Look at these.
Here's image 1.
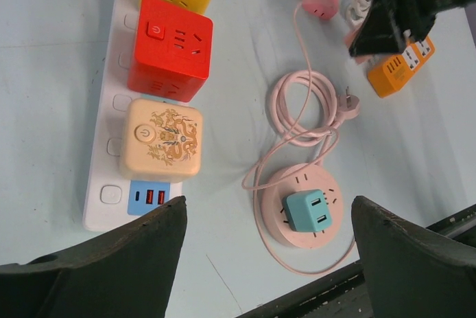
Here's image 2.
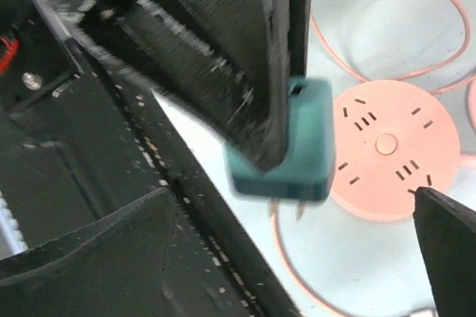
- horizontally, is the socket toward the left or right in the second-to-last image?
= right
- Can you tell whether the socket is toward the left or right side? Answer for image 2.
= right
